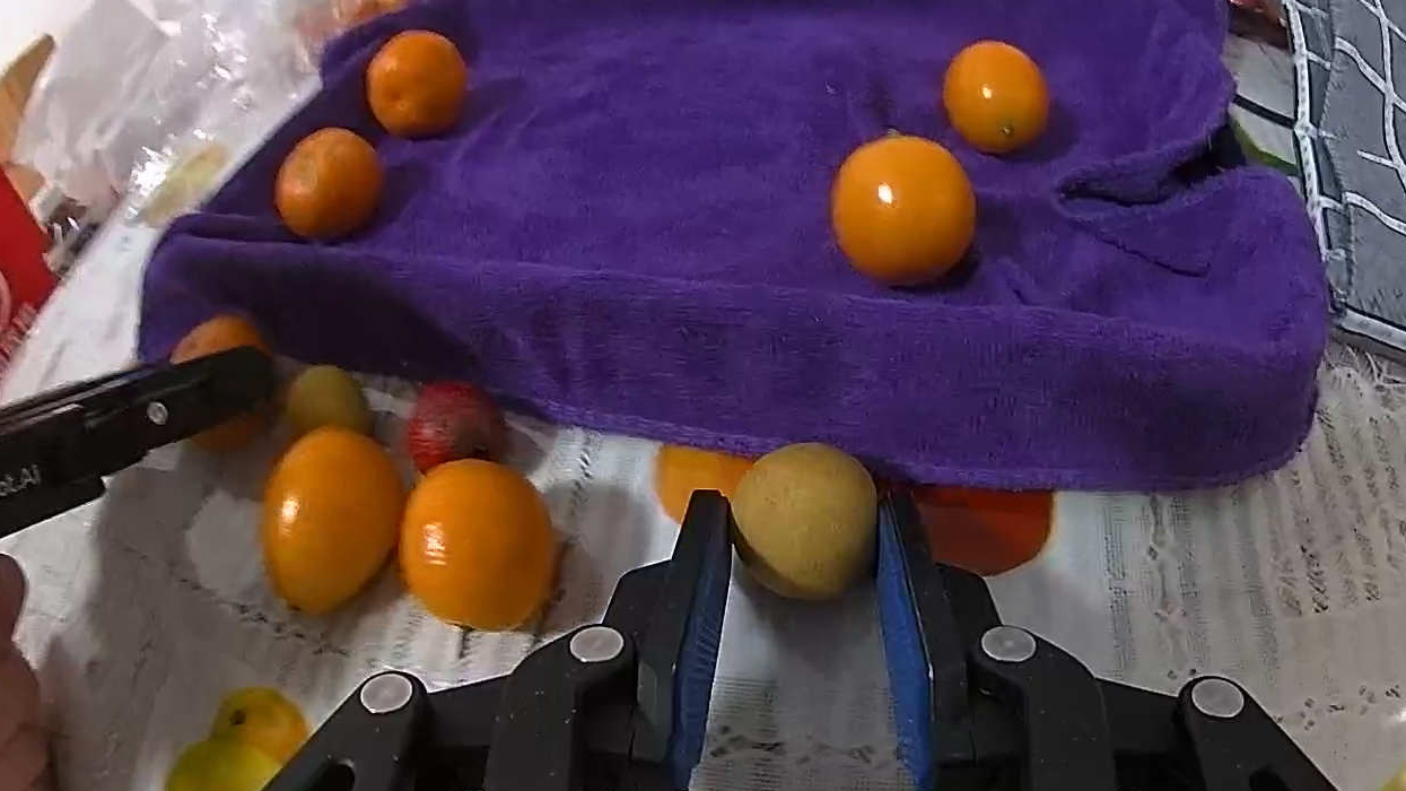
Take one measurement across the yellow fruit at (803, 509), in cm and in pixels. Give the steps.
Physical size ≈ 2.7 cm
Endpoints: (803, 444), (803, 600)
Size in the image = 600 - 444 = 156 px
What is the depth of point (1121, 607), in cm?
11.5
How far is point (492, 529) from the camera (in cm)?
11.2
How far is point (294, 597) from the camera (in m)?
0.11
